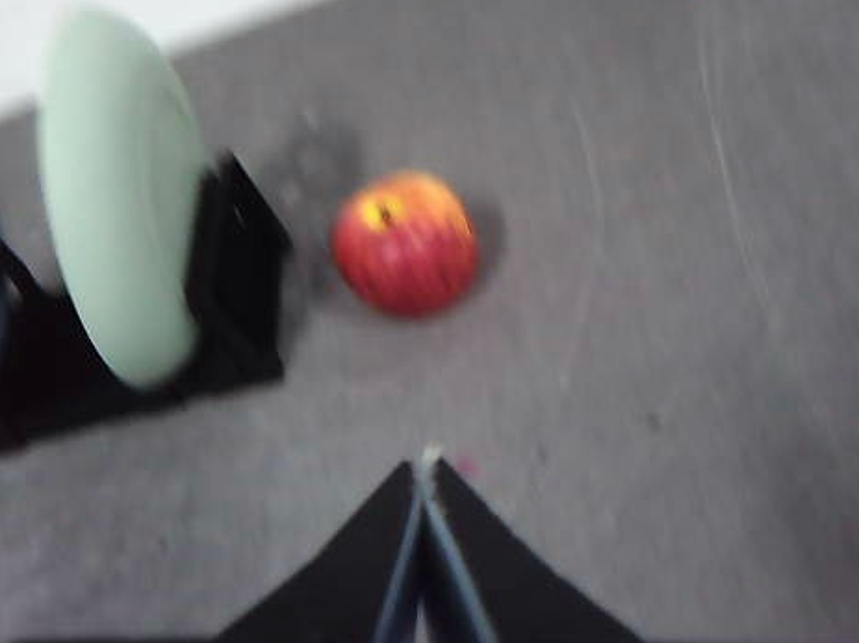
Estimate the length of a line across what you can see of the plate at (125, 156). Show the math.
True span ≈ 17.1 cm
Opposite edges: (123, 21), (123, 378)
Span in pixels = 378 - 21 = 357 px
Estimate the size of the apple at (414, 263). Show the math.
True span ≈ 7.4 cm
Opposite edges: (375, 184), (437, 309)
Span in pixels = sqrt((437 - 375)^2 + (309 - 184)^2) = 140 px
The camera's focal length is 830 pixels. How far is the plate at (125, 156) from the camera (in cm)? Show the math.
Depth = focal length * true span / span in pixels = 830 * 17.1 / 357 = 39.8 cm
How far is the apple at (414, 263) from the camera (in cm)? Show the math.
Depth = focal length * true span / span in pixels = 830 * 7.4 / 140 = 43.9 cm
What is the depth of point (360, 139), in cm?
58.0
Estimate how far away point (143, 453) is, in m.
0.468
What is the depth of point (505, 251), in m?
0.470
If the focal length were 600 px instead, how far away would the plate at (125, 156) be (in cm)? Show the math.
Depth = focal length * true span / span in pixels = 600 * 17.1 / 357 = 28.7 cm
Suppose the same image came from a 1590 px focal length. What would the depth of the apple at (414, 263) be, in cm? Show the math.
Depth = focal length * true span / span in pixels = 1590 * 7.4 / 140 = 84.0 cm
